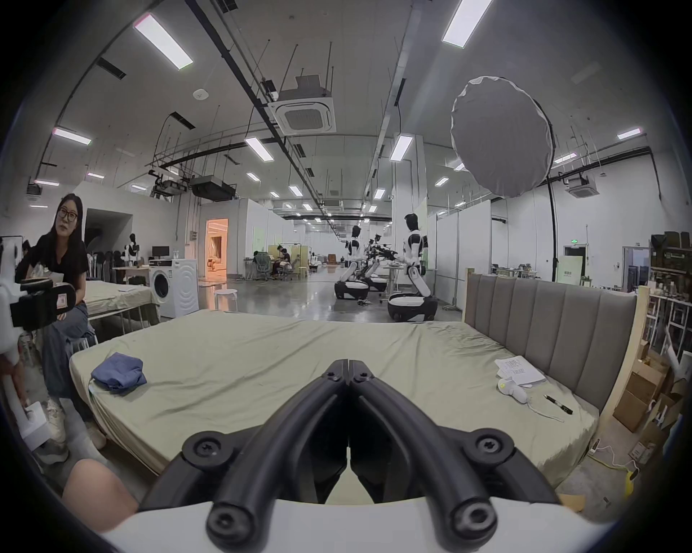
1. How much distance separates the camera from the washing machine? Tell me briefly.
Looks like 223 centimetres.
